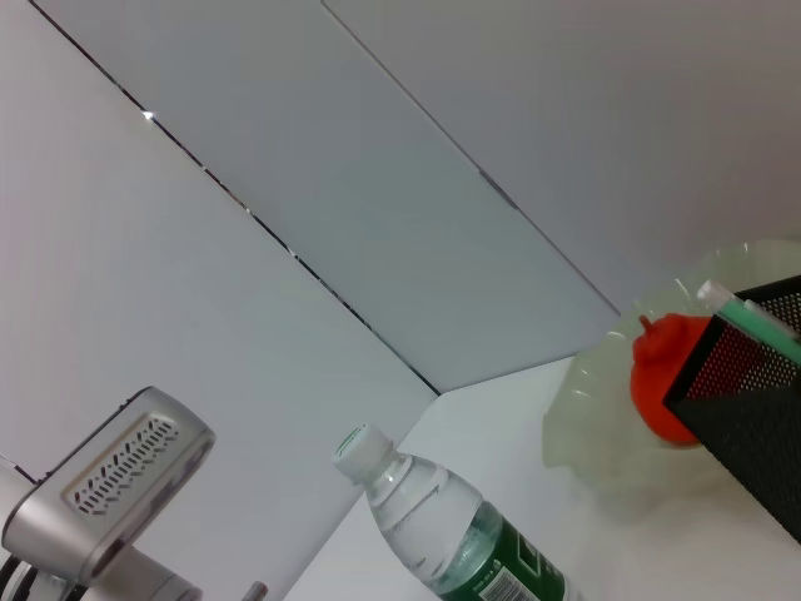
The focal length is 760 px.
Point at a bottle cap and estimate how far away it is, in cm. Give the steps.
Location: (366, 447)
Edge pixels: (342, 473), (380, 431)
Size in pixels = sqrt((380 - 342)^2 + (473 - 431)^2) = 57 px
Physical size: about 3.1 cm
Distance = focal length * physical size / size in pixels = 760 * 3.1 / 57 = 41.3 cm
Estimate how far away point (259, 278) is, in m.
0.980
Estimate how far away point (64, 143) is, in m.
0.914
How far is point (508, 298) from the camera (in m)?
0.779
